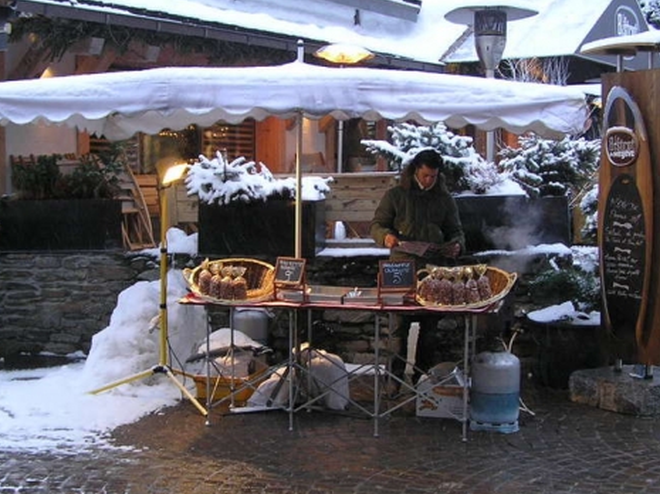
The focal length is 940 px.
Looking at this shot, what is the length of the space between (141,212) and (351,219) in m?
2.79

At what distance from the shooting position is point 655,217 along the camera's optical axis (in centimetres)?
666

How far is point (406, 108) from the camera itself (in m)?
6.32

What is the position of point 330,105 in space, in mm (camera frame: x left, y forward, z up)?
(0, 6201, 933)

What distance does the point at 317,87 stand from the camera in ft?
20.4

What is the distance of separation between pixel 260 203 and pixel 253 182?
211 millimetres

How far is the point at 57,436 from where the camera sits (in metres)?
6.06

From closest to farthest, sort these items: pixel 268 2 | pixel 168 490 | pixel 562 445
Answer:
pixel 168 490 < pixel 562 445 < pixel 268 2

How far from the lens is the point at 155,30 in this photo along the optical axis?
10.3m

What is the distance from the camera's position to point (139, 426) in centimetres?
633

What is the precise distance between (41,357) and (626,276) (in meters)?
5.45

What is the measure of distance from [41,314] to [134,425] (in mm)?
3386

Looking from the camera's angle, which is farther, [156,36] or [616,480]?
[156,36]

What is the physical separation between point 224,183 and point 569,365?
345cm

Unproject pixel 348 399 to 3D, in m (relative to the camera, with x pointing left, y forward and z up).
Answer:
(-0.13, 6.77, -1.10)

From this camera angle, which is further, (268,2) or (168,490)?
(268,2)

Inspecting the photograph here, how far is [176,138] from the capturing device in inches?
528

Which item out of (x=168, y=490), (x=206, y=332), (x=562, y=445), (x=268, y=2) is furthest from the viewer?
(x=268, y=2)

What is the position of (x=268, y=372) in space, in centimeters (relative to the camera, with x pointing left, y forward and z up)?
(45, 688, -92)

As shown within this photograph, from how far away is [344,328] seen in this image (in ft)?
26.9

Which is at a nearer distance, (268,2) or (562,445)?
(562,445)

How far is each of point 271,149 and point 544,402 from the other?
8.37 meters

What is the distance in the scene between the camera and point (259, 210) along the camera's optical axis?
339 inches
